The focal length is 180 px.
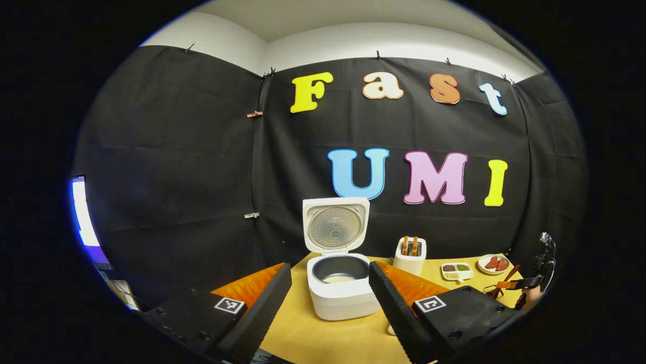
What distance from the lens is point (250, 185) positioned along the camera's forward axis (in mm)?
1035

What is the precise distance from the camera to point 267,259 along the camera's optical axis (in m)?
1.054

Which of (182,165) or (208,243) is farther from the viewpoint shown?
(208,243)

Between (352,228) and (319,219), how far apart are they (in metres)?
0.134

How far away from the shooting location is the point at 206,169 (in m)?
0.762

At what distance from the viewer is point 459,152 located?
0.693 m

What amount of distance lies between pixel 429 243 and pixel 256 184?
1.122m

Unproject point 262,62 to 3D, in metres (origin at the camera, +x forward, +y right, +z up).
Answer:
(1.078, -0.518, 1.162)

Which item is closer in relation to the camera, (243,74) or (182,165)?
(182,165)

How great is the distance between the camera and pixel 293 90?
98.3cm

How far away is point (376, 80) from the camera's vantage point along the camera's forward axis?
2.662ft

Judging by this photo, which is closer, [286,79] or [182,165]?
[182,165]

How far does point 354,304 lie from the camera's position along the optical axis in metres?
0.335

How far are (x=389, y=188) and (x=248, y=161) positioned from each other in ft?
2.814

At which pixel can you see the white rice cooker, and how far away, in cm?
(338, 299), 33.0 cm

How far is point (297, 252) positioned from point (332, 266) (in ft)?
1.737

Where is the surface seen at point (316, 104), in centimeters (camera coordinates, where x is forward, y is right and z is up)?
(94.1, -4.2, 52.9)

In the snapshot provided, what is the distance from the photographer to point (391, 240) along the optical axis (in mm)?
847
